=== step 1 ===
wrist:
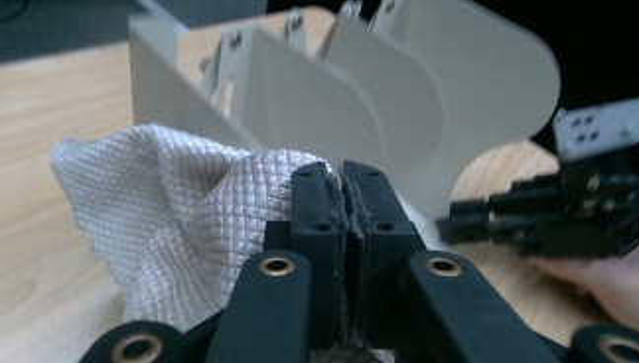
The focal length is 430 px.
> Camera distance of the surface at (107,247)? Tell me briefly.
Roughly 174 millimetres.
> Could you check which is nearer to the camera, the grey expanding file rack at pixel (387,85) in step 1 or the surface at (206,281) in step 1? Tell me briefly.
Going with the surface at (206,281) in step 1.
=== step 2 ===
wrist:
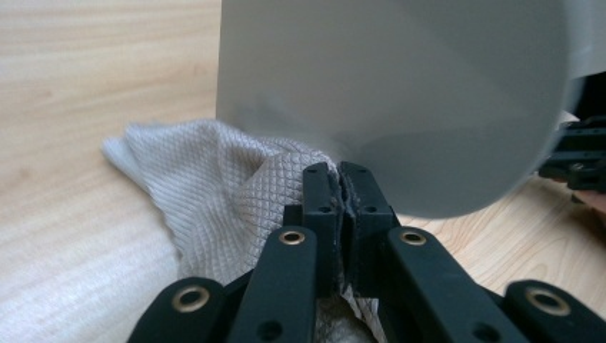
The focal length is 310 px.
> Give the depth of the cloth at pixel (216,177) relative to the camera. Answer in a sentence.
It's 176 millimetres away.
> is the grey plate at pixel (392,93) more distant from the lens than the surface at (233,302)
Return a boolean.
True
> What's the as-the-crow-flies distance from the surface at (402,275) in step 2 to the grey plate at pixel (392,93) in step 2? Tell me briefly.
Around 53 millimetres, point to point.
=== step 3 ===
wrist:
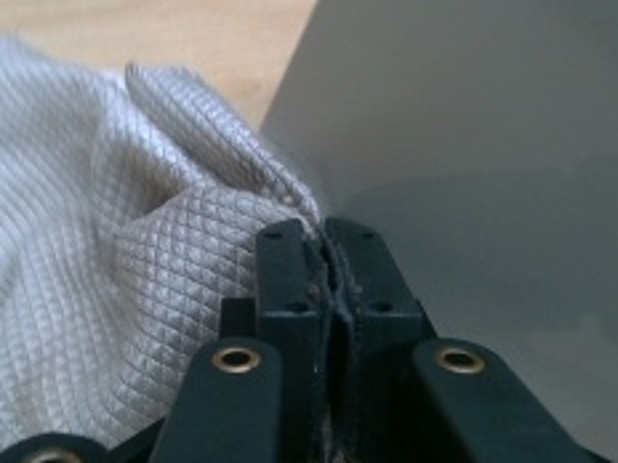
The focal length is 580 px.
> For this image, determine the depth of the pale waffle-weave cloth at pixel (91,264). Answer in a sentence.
The camera is 152 millimetres from the pale waffle-weave cloth at pixel (91,264).
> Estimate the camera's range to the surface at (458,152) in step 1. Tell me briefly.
Depth: 337 millimetres.
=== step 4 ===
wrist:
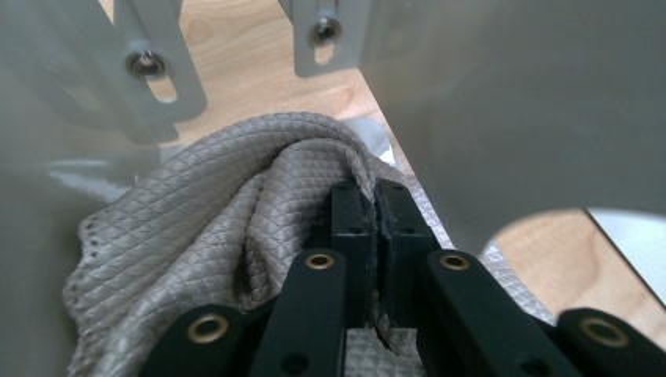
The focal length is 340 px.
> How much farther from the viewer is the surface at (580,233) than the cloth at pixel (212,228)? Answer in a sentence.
It's 35 millimetres farther away.
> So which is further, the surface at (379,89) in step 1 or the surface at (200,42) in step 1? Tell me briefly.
The surface at (200,42) in step 1, I'd say.
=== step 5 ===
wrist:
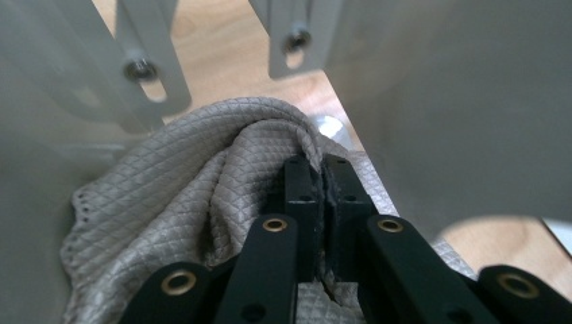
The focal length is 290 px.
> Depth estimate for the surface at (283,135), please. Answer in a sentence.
It's roughly 100 millimetres from the lens.
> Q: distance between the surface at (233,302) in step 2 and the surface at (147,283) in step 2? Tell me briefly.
Somewhere around 119 millimetres.
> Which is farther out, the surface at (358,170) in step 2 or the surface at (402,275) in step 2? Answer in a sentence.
My answer is the surface at (358,170) in step 2.
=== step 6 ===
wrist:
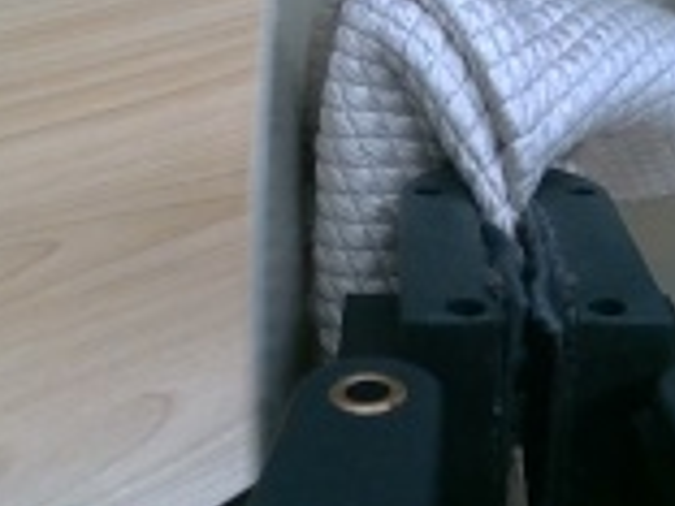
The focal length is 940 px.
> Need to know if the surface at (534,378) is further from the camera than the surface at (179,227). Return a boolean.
False
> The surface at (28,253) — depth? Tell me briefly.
Around 283 millimetres.
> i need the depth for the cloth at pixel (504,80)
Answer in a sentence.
That's 97 millimetres.
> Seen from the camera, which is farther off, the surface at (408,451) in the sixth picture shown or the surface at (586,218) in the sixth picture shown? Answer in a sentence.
The surface at (586,218) in the sixth picture shown sits farther back.
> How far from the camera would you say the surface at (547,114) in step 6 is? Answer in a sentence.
The depth is 101 millimetres.
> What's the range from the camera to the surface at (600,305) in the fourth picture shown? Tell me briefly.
About 115 millimetres.
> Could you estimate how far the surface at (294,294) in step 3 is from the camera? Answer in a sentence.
It's roughly 84 millimetres from the lens.
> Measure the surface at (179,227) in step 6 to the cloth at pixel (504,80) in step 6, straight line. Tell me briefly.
Just about 202 millimetres.
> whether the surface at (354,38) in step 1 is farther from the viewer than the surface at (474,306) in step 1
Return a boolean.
True
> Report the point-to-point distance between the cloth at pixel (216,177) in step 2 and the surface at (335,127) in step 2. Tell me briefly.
Close to 85 millimetres.
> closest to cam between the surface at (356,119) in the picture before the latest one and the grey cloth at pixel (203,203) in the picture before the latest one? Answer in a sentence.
Pretty sure it's the grey cloth at pixel (203,203) in the picture before the latest one.
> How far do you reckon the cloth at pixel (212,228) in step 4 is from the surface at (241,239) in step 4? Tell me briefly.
roughly 8 millimetres
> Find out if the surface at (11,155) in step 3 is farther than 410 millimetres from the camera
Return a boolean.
False
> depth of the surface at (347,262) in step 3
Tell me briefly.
Maybe 94 millimetres.
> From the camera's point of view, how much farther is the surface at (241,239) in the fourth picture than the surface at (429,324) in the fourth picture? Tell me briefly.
Close to 21 millimetres.
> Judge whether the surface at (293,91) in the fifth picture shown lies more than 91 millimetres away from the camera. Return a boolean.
True
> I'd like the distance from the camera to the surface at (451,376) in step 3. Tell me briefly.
70 millimetres, roughly.
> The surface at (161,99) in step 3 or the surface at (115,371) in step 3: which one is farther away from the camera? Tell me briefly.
the surface at (161,99) in step 3
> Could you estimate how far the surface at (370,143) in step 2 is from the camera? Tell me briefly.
Looks like 108 millimetres.
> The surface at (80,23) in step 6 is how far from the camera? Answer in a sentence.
The depth is 344 millimetres.
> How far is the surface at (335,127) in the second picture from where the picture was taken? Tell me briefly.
Estimated at 121 millimetres.
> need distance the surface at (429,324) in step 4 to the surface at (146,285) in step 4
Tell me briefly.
About 70 millimetres.
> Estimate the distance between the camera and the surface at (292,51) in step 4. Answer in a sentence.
I'd say 151 millimetres.
